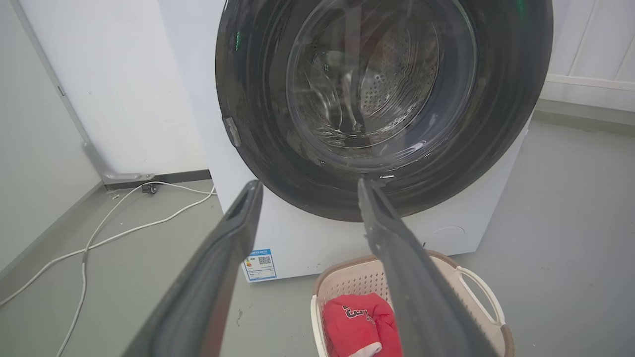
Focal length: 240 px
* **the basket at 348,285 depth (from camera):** 0.540 m.
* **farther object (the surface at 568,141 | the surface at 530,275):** The surface at 568,141.
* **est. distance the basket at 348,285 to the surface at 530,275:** 0.495 m.
